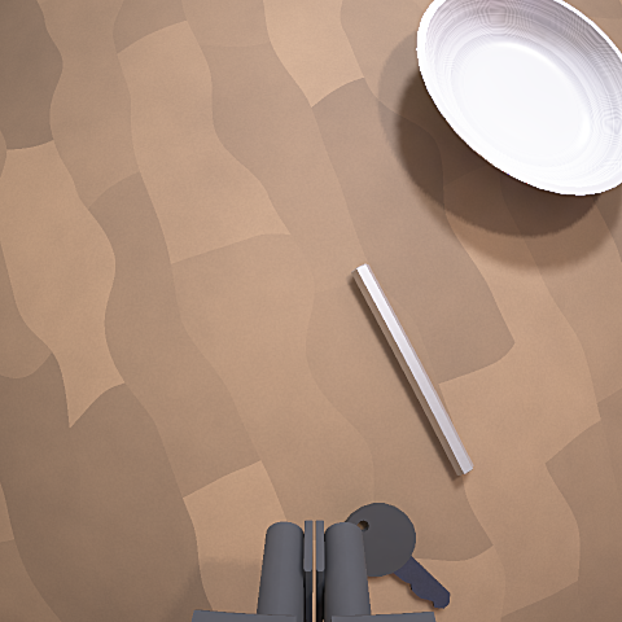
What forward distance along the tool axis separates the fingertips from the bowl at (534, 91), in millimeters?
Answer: 107 mm
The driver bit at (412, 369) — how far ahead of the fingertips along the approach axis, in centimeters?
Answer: 5.2 cm
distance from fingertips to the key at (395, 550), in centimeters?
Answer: 4.8 cm
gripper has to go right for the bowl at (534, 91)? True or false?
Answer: True
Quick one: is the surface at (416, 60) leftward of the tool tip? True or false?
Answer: False
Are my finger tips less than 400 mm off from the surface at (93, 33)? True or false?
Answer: True
